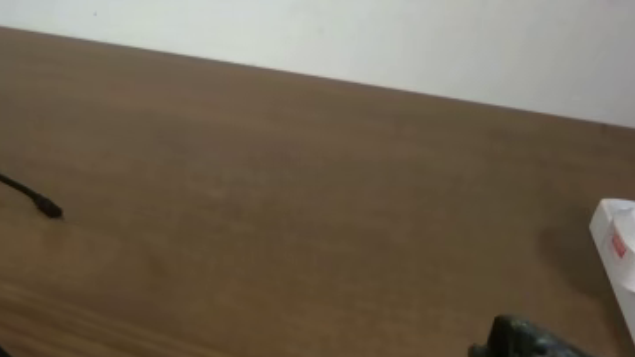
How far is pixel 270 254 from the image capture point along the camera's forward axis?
14.98 inches

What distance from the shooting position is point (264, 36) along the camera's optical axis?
625 mm

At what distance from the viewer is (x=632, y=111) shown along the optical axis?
618 mm

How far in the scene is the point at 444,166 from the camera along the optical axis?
20.05 inches

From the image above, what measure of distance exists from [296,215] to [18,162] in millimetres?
222

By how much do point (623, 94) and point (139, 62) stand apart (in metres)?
0.496

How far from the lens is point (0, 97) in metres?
0.503

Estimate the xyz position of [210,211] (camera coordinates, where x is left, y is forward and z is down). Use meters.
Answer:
(0.078, 0.406, 0.024)

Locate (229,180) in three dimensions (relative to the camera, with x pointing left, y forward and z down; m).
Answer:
(0.070, 0.444, 0.001)

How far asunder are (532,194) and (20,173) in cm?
40.3

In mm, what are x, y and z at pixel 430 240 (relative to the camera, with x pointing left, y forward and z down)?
(-75, 418, 41)

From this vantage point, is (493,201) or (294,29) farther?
(294,29)

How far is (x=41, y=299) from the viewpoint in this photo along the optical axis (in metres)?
0.314

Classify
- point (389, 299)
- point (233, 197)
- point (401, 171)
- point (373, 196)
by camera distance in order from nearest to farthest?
point (389, 299) < point (233, 197) < point (373, 196) < point (401, 171)

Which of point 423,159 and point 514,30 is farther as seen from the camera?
point 514,30

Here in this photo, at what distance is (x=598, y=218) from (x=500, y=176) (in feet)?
0.283

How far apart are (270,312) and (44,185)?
199 millimetres

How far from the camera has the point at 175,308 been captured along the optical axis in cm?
32.7

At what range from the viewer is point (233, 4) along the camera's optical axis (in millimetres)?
610

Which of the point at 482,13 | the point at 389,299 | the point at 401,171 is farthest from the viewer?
the point at 482,13

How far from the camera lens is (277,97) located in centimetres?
57.9

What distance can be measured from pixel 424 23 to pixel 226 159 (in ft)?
0.868

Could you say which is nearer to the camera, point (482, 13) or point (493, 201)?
point (493, 201)
